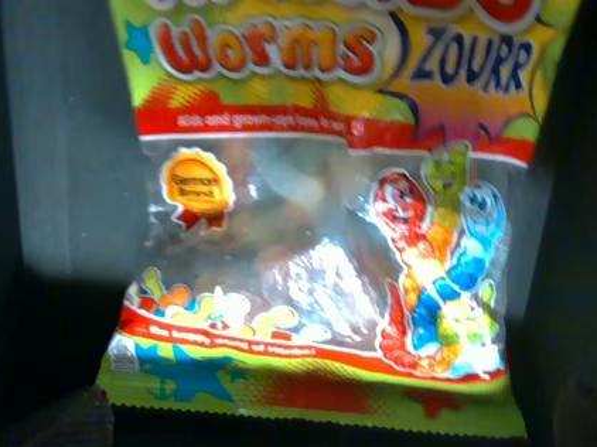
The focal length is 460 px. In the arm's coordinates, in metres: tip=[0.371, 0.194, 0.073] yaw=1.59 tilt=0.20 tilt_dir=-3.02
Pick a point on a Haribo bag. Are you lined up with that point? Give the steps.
Haribo bag: pixel (338, 113)
Spot straight below the gripper: (331, 316)
Gap right in the picture ≈ 0.002 m
Gap up in the picture ≈ 0.065 m
Picture right, in the arm's axes = (cos(yaw), sin(yaw)) = (cos(1.59), sin(1.59)) = (-0.019, 1.000)
Picture up, in the arm's axes = (-sin(yaw), cos(yaw)) = (-1.000, -0.019)
Move = gap right · picture right + gap up · picture up = 0.002 · (-0.019, 1.000) + 0.065 · (-1.000, -0.019) = (-0.065, 0.001) m
Goal = tip + move = (0.371, 0.194) + (-0.065, 0.001) = (0.306, 0.195) m
Distance to move = √((-0.065)² + 0.001²) = 0.065 m
Lined up (within 0.02 m)? 0.065 ≥ 0.02, so no
